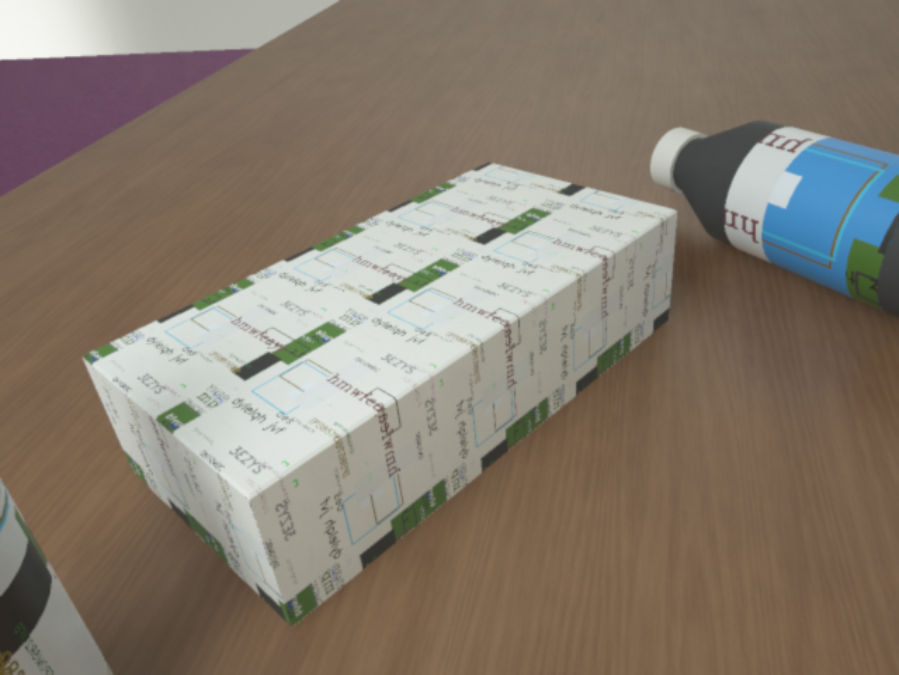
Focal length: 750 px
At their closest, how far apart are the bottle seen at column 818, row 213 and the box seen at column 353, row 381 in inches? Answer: About 1.9 inches
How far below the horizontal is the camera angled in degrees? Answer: About 33°
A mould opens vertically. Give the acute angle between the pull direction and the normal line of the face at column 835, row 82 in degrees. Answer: About 0°
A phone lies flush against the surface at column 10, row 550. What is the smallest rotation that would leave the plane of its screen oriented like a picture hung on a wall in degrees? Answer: About 0°
